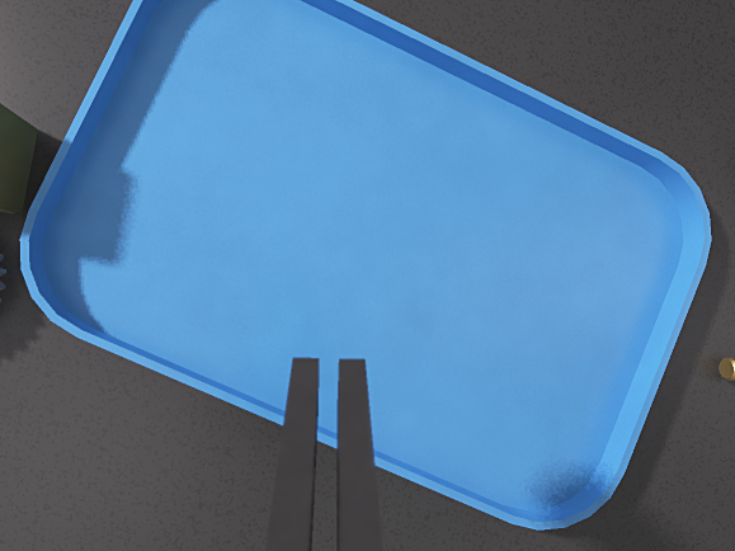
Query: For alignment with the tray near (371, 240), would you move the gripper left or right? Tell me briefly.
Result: Right, judging by the image.
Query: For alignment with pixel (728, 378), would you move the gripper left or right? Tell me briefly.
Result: Right, judging by the image.
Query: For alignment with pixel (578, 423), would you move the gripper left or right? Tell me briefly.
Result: Right, judging by the image.
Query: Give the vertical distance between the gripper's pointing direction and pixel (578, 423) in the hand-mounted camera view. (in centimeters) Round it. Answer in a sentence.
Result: Pixel (578, 423) is 6 centimetres down.
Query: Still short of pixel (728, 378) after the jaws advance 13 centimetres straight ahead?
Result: nope
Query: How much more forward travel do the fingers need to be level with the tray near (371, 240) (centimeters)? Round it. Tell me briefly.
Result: Around 8 centimetres to go.
